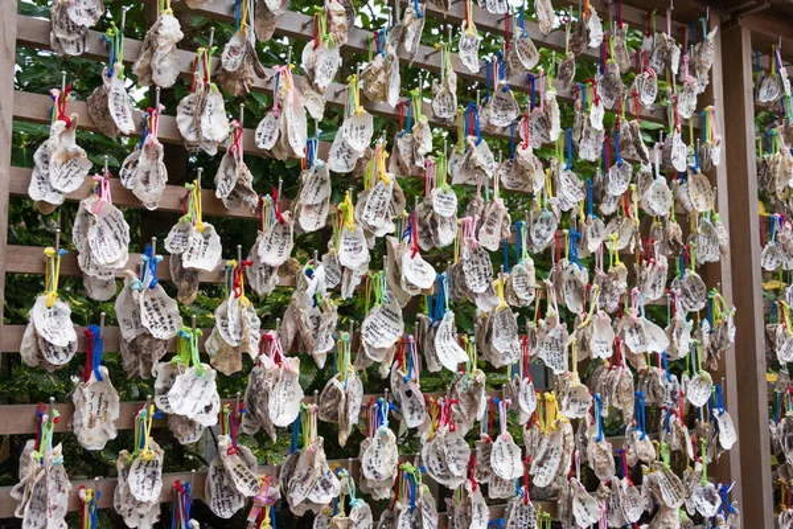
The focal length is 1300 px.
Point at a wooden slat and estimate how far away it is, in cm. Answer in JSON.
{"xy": [187, 57], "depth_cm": 236.0}
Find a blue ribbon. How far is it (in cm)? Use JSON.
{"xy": [97, 351], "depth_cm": 221.5}
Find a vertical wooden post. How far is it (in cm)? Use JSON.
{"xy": [724, 267], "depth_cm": 304.7}
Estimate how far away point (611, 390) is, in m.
2.774
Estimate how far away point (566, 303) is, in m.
2.727
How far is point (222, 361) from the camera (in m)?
2.316
